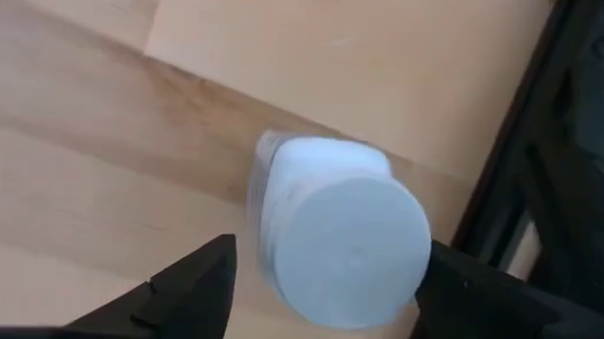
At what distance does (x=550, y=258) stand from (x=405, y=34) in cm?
10.7

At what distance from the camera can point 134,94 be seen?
0.479ft

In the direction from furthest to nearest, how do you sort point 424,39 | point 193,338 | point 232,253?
point 424,39, point 232,253, point 193,338

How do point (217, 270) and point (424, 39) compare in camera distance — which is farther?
point (424, 39)

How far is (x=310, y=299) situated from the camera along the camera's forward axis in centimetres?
8.1

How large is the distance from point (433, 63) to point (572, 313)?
0.429 feet

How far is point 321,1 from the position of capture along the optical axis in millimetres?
156

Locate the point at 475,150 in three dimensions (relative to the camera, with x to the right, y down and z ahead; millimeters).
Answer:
(84, -9, 182)

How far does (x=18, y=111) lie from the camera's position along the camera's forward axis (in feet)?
0.453

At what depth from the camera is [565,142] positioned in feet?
0.489

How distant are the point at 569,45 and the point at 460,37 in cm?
4.4

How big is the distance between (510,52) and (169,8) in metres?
0.153

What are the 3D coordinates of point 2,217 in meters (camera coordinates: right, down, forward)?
(-0.118, 0.019, 0.142)

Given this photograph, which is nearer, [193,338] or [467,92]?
[193,338]

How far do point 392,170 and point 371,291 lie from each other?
97 mm

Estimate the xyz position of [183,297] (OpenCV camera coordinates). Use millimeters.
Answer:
(-21, 23, 66)

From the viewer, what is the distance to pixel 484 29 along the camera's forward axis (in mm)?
174

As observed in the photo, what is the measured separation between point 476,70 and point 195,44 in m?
0.126

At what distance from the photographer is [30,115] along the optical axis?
139mm

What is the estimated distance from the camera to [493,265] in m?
0.170

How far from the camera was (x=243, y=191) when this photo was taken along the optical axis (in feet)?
0.527

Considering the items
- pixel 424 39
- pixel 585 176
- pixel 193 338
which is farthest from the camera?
pixel 424 39

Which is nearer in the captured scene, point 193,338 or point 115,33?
point 193,338
